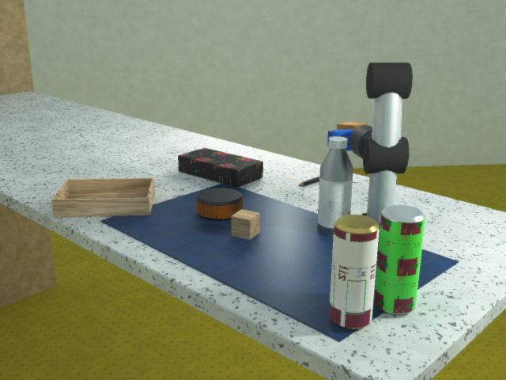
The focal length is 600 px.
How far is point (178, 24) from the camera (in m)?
3.749
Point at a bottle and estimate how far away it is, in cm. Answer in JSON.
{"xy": [334, 186], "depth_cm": 96.6}
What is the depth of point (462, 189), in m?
3.781
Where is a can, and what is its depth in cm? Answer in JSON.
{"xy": [218, 203], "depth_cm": 104.5}
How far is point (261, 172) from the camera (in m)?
1.280
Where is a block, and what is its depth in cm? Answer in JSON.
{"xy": [245, 224], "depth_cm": 97.6}
